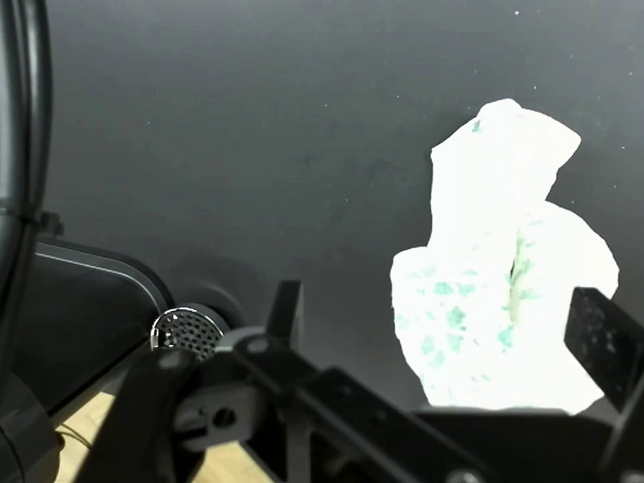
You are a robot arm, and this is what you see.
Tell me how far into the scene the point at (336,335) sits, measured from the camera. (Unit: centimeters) 50.8 centimeters
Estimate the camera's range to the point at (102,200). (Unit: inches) 21.1 inches
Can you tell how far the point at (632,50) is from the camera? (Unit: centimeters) 37.0 centimeters
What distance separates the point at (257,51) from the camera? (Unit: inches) 17.6 inches
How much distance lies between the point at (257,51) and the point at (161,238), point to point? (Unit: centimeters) 21.8 centimeters
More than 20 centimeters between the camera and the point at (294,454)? no
